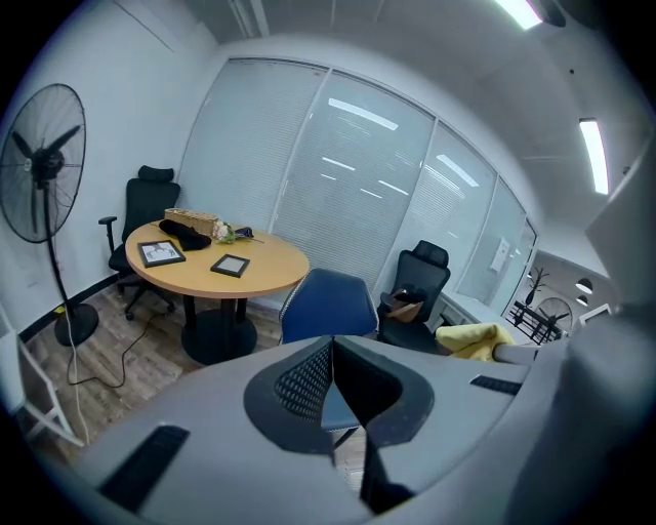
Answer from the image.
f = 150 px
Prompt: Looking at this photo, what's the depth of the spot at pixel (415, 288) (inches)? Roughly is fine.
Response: 49 inches or so.

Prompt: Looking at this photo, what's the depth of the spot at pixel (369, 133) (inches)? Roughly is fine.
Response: 41 inches or so.

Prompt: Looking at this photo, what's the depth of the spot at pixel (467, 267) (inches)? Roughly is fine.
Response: 59 inches or so.

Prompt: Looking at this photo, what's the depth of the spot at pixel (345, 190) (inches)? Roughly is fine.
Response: 46 inches or so.

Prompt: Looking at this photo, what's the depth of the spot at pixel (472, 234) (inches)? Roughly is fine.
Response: 54 inches or so.

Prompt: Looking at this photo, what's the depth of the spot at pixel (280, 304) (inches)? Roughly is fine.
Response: 58 inches or so.

